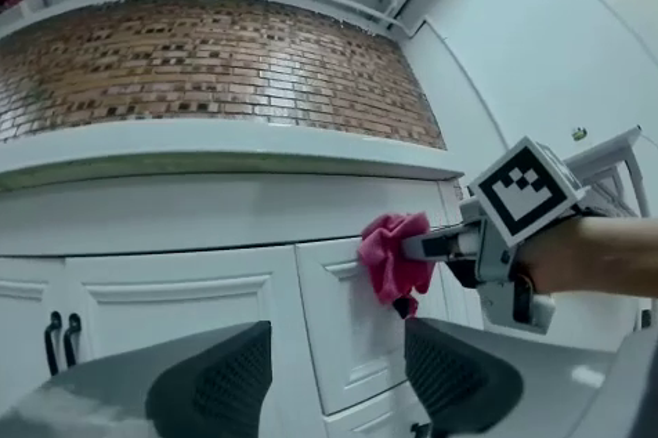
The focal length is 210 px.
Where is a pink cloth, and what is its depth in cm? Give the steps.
Location: (394, 275)
Edges: (394, 214), (397, 298)
Span in pixels = sqrt((397 - 394)**2 + (298 - 214)**2) = 84 px
Actual span ~ 10.7 cm
Depth = focal length * actual span / span in pixels = 210 * 10.7 / 84 = 26.8 cm
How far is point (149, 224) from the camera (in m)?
0.19
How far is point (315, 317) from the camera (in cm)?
23.4
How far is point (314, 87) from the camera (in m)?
0.99
